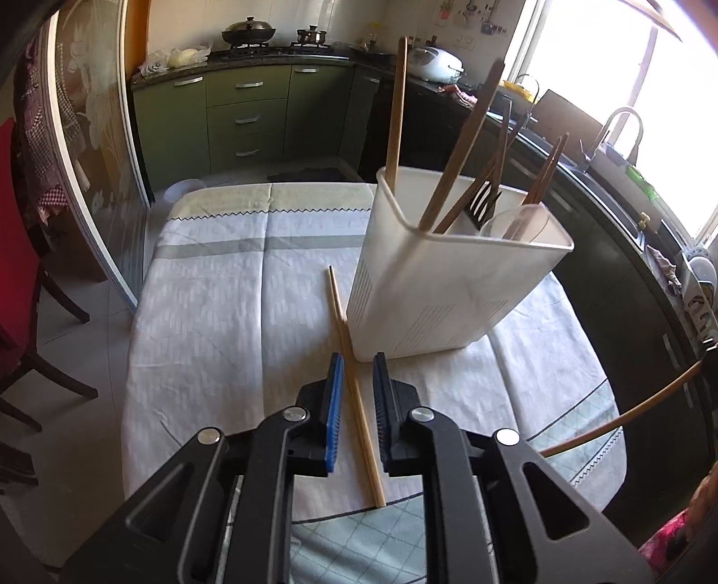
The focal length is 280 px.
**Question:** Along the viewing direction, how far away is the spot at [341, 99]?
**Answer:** 1401 millimeters

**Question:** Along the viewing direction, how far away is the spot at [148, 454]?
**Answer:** 151 millimeters

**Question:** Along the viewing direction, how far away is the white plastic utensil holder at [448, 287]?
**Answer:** 156 millimeters

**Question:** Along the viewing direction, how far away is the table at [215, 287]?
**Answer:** 261 millimeters

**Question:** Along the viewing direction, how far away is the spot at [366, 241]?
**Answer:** 179 millimeters

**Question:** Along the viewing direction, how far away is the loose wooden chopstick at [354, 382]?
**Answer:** 231 millimeters

